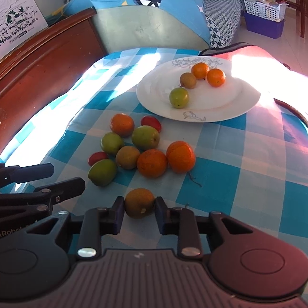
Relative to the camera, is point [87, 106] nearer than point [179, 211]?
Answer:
Nope
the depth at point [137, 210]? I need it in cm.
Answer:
13.1 centimeters
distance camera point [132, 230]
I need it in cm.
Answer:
16.2 centimeters
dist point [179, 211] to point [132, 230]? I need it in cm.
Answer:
8.6 centimeters
